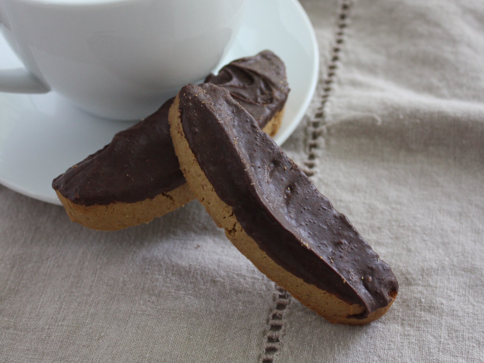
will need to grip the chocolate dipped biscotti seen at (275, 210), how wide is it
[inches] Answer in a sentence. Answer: Width-wise, the chocolate dipped biscotti seen at (275, 210) comes in at 1.3 inches.
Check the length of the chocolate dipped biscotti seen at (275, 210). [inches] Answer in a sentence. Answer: The real-world length of the chocolate dipped biscotti seen at (275, 210) comes to approximately 3.8 inches.
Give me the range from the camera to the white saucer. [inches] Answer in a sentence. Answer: The z-distance from the camera to the white saucer is 12.3 inches.
